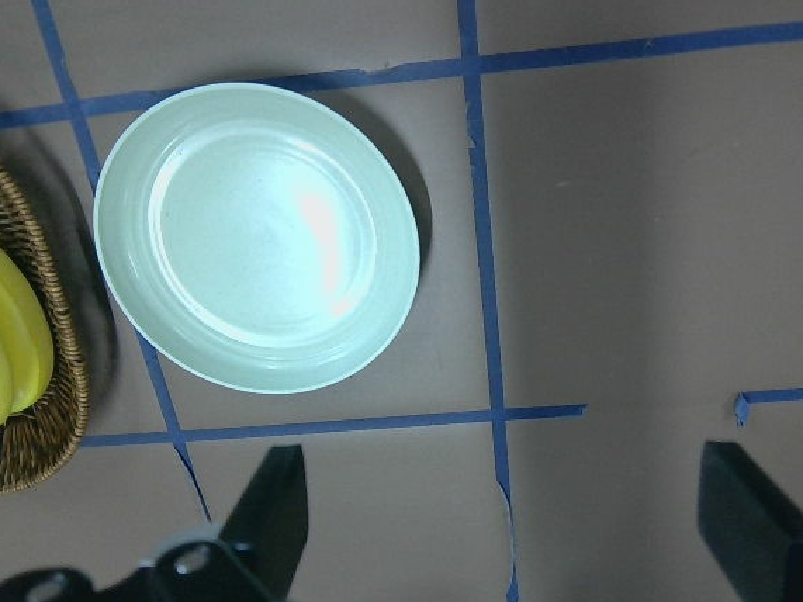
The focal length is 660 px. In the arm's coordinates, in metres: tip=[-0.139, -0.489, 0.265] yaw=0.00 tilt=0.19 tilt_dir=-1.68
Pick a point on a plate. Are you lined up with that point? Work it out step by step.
Plate: pixel (256, 237)
Spot straight below the gripper: (490, 198)
Gap right in the picture ≈ -0.146 m
Gap up in the picture ≈ -0.022 m
Picture right, in the arm's axes = (cos(yaw), sin(yaw)) = (cos(0.00), sin(0.00)) = (1.000, 0.000)
Picture up, in the arm's axes = (-sin(yaw), cos(yaw)) = (0.000, 1.000)
Move = gap right · picture right + gap up · picture up = -0.146 · (1.000, 0.000) + (-0.022) · (0.000, 1.000) = (-0.146, -0.022) m
Goal = tip + move = (-0.139, -0.489) + (-0.146, -0.022) = (-0.285, -0.511) m
Distance to move = √((-0.146)² + (-0.022)²) = 0.148 m
Lined up (within 0.02 m)? 0.148 ≥ 0.02, so no
